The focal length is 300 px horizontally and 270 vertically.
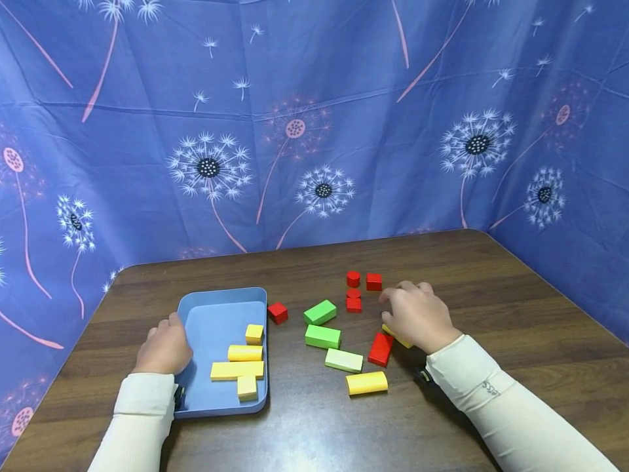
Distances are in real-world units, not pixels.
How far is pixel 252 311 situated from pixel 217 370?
0.519ft

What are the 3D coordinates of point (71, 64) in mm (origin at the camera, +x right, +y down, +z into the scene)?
(-427, -335, 490)

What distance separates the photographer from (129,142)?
0.589 m

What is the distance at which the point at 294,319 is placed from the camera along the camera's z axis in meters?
0.640

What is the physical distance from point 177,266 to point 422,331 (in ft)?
2.085

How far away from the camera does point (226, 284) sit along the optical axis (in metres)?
0.736

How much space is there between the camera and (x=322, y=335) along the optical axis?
22.11 inches

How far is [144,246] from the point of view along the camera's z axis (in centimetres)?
76.1

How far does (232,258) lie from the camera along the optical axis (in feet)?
2.756

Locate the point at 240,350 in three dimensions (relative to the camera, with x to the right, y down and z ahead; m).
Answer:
(-0.133, 0.226, 0.531)

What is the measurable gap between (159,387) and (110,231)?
48.6 cm

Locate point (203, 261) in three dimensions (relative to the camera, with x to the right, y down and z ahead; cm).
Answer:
(-31.1, 7.9, 81.9)

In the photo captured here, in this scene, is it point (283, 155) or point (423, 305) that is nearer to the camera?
point (423, 305)

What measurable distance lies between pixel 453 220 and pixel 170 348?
31.57 inches

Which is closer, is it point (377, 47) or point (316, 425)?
point (316, 425)

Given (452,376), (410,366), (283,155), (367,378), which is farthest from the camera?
(283,155)

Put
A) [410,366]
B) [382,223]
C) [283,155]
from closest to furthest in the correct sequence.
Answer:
1. [410,366]
2. [283,155]
3. [382,223]

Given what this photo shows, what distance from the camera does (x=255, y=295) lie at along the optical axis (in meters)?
0.656

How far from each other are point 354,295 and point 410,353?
0.164 meters

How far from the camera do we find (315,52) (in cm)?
55.8

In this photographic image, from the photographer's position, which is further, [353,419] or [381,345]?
[381,345]

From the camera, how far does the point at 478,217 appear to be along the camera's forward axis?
0.923 m

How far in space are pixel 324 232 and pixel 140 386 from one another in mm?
577
